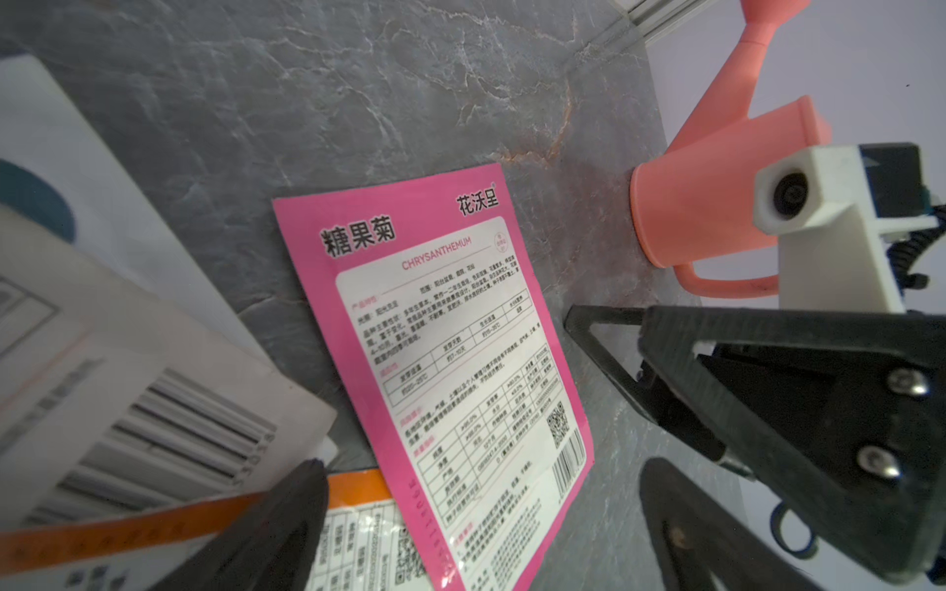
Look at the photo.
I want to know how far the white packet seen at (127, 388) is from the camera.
7.5 cm.

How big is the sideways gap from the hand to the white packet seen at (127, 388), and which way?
Left: 8.0 cm.

